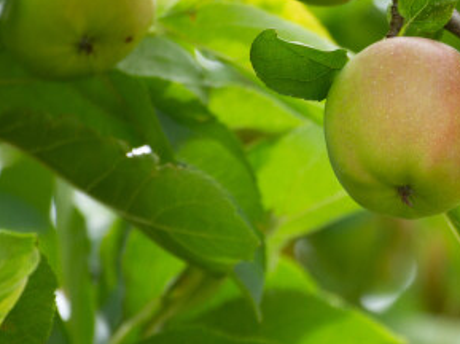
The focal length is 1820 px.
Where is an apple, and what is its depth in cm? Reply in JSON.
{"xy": [409, 128], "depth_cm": 56.2}
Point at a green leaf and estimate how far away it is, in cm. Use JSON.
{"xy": [137, 187], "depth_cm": 64.6}
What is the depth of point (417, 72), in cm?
56.2
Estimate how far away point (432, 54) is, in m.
0.570
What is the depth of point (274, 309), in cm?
75.9
